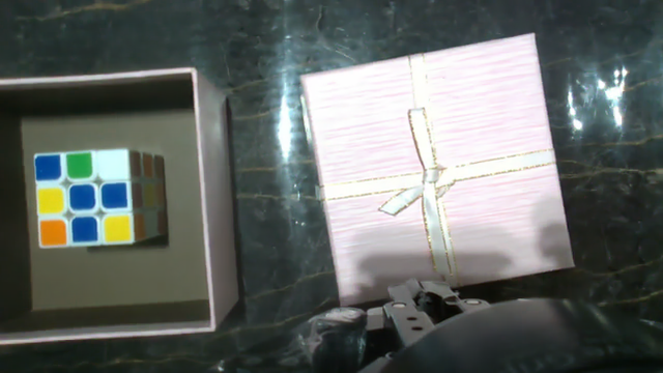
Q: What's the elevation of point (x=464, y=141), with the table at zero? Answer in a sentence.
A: Relative to the table, the height of point (x=464, y=141) is 3.3 centimetres.
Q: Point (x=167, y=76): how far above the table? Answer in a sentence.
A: Relative to the table, the height of point (x=167, y=76) is 6.5 centimetres.
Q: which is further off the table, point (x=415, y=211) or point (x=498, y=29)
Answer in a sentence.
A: Of point (x=415, y=211) and point (x=498, y=29), point (x=415, y=211) is higher.
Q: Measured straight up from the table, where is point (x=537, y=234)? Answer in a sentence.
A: Measured up from the table, point (x=537, y=234) is at 3.0 centimetres.
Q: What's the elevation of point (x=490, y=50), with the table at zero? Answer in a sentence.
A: Relative to the table, the height of point (x=490, y=50) is 3.2 centimetres.
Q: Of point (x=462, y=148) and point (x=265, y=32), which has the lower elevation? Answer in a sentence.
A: Of point (x=462, y=148) and point (x=265, y=32), point (x=265, y=32) is lower.
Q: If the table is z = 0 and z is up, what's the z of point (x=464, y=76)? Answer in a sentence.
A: Relative to the table, the height of point (x=464, y=76) is 3.3 centimetres.
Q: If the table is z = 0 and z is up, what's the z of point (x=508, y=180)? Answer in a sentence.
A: Point (x=508, y=180) is 3.2 centimetres above the table.
